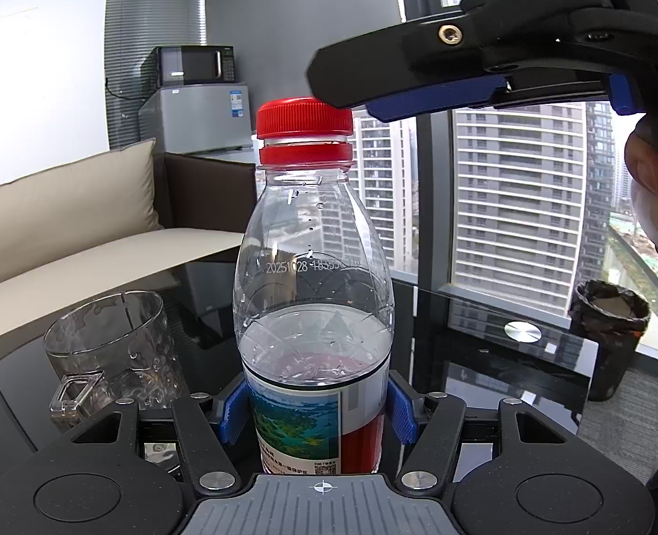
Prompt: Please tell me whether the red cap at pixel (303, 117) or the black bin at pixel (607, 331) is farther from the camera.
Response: It would be the black bin.

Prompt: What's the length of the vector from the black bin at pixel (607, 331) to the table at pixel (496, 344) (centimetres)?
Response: ~76.4 cm

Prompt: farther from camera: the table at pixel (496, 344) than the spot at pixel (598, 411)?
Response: No

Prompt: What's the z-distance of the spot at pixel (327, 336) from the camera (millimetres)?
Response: I'd say 102 mm.

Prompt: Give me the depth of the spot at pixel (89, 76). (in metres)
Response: Roughly 1.177 m from the viewpoint.

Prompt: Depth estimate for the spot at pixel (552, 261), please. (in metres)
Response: About 1.150 m.

